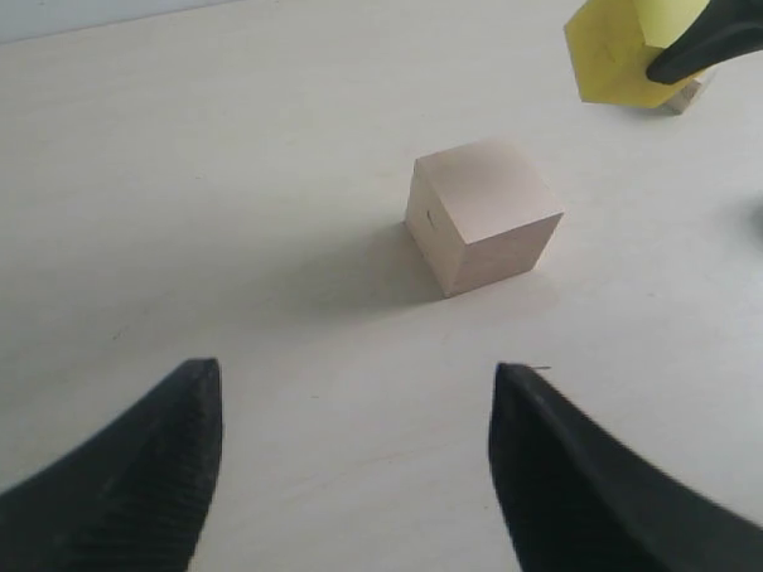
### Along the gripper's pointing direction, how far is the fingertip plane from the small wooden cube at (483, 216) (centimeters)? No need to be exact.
30 cm

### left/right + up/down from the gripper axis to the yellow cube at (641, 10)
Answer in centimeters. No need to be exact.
right by 14 cm and up by 7 cm

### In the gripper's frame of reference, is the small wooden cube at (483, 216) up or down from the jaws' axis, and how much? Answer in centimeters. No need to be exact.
down by 6 cm

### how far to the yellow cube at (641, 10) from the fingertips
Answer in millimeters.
287 mm

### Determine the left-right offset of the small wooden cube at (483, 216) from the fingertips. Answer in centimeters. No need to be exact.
right by 9 cm

